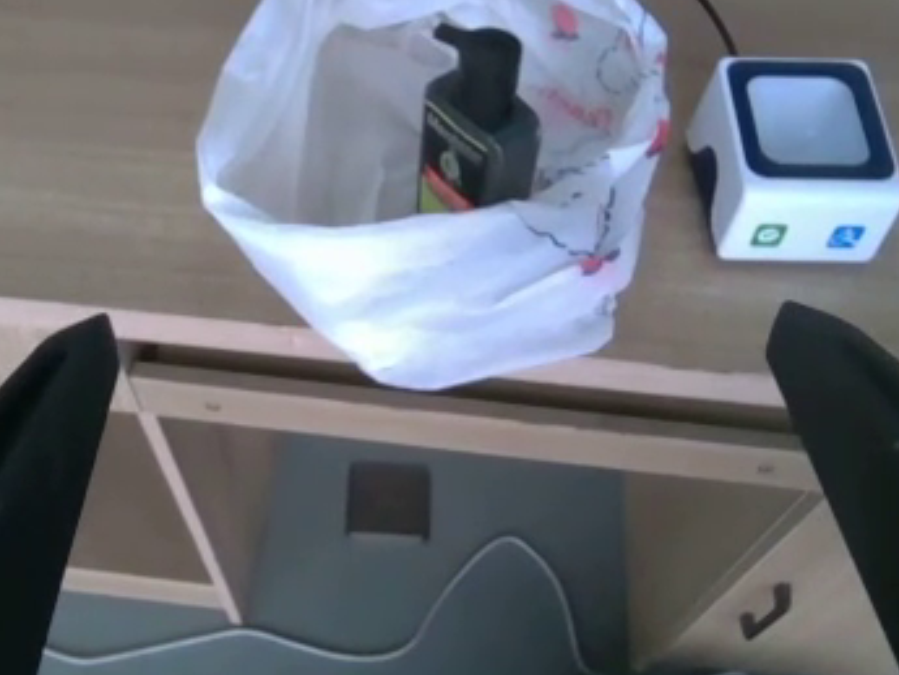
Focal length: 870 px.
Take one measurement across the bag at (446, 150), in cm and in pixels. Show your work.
True size ≈ 26.1 cm
Opposite edges: (242, 31), (634, 260)
Apparent size = √((634 - 242)² + (260 - 31)²) = 454 px
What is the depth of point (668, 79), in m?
0.617
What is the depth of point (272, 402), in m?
0.596
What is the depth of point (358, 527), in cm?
118.1
